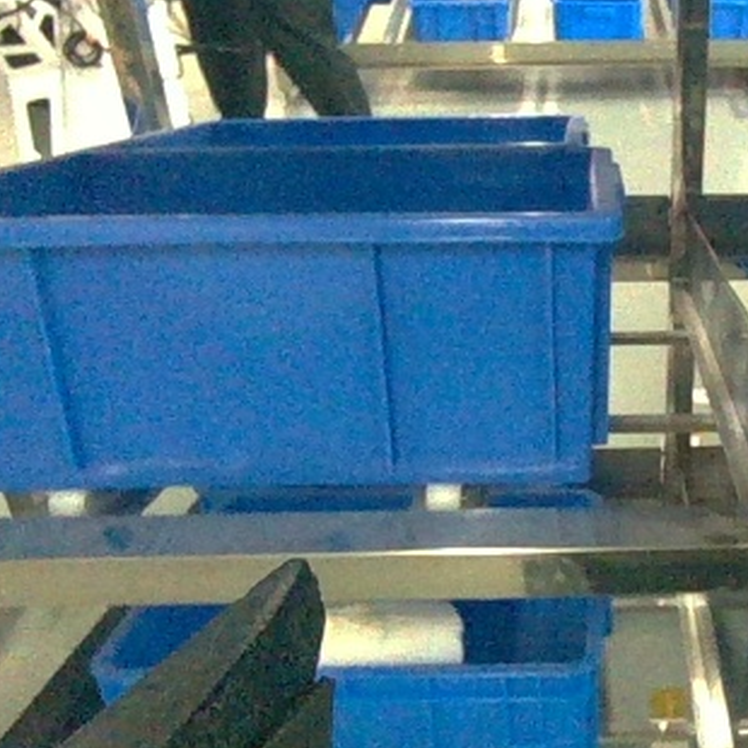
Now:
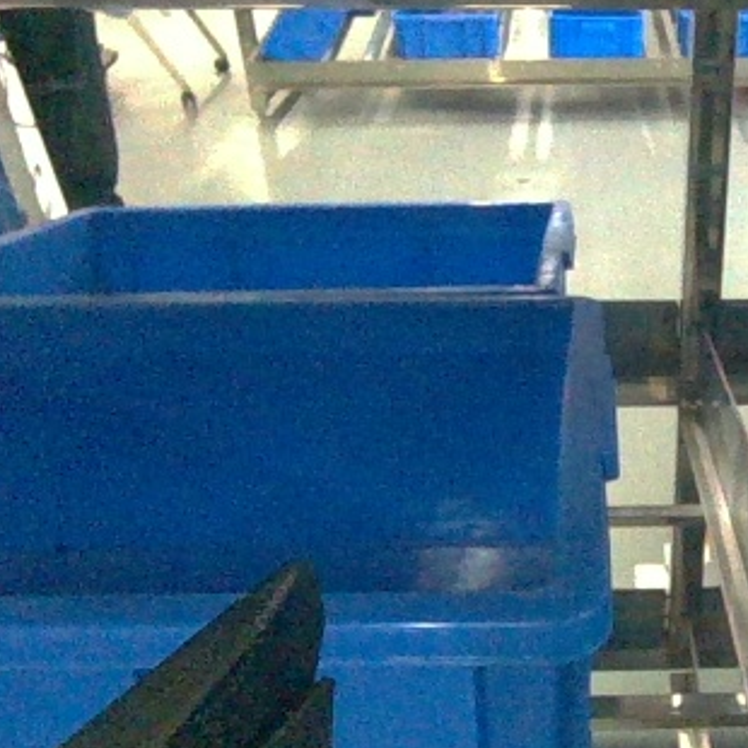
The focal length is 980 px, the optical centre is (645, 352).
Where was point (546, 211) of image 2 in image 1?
[565, 120]
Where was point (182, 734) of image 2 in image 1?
on the gripper
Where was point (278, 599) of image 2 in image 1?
on the gripper
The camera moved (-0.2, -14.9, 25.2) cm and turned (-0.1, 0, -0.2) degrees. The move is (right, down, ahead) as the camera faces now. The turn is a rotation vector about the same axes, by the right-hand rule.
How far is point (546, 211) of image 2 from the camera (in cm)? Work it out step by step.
Match in image 1: (565, 120)
Lens distortion: small
Without the rotation = (565, 120) rotated by (0.1, 0, 0.2) degrees = (566, 118)
Disparity in y = 118 − 211 = -93 px
Pixels from centre = 118 − 352 = -234 px
Depth = (focal length × move down − pixels from centre × move ahead) / disparity = (980 × (-14.9) − (-234) × 25.2) / (-93) = (-14602 − (-5896.8)) / (-93) = -8705.2 / (-93) = 93.6 cm
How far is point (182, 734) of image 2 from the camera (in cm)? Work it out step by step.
Match in image 1: it moves with the camera, so can't triangulate
Depth ≈ 7.4 cm
